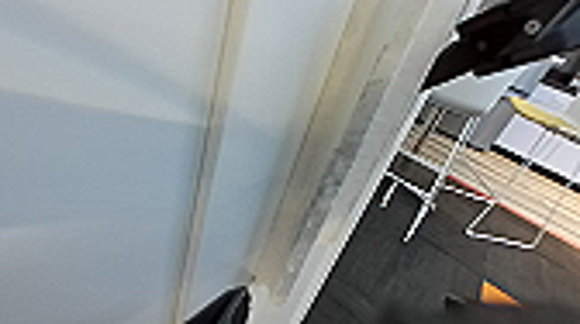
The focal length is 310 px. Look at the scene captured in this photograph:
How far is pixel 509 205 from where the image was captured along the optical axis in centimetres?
249.3

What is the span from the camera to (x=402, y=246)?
1.718 metres

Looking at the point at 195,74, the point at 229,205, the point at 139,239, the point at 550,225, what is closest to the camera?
the point at 195,74

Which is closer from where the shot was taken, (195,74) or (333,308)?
(195,74)

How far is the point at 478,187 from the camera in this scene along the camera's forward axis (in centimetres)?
261.0

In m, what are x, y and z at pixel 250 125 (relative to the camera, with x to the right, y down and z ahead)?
(-0.014, -0.018, 0.122)

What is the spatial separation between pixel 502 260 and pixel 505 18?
209.5 centimetres

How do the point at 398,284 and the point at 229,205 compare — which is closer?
the point at 229,205

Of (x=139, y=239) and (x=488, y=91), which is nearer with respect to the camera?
(x=139, y=239)

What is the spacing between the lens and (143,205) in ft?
0.319

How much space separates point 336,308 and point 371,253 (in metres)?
0.423

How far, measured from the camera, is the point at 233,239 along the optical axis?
17.3 cm

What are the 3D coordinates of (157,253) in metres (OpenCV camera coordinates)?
(-0.049, 0.032, 0.118)

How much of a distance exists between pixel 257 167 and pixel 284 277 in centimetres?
9.2

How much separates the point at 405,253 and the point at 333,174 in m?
1.698

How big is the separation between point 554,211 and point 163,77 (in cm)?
343.8

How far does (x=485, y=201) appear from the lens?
96.32 inches

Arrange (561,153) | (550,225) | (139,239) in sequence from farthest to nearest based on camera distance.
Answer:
(561,153) > (550,225) > (139,239)

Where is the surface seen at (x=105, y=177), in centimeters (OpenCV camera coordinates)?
(-4.7, 0.2, 8.0)

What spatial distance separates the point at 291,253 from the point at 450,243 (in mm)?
1985

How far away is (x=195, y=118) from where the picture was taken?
94 mm

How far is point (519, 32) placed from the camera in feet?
0.774

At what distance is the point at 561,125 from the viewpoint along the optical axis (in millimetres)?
1700
